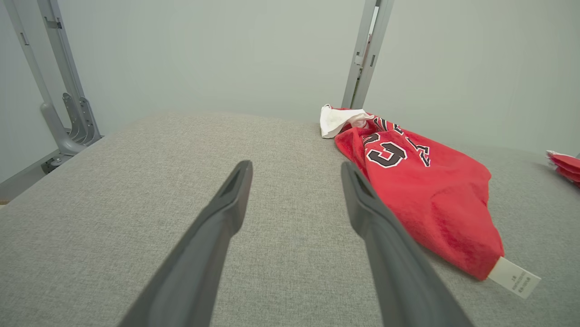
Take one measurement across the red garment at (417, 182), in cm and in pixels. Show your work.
Actual size ≈ 24.2 cm
Endpoints: (339, 133), (498, 234)
Size in pixels = √((498 - 339)² + (234 - 133)²) = 188 px
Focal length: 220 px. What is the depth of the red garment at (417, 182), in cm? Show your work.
Distance from the camera = focal length · actual size / size in pixels = 220 · 24.2 / 188 = 28.3 cm
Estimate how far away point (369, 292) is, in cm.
20.0
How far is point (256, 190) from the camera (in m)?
0.29
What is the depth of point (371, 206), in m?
0.08
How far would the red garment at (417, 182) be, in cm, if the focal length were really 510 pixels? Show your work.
Distance from the camera = focal length · actual size / size in pixels = 510 · 24.2 / 188 = 65.6 cm
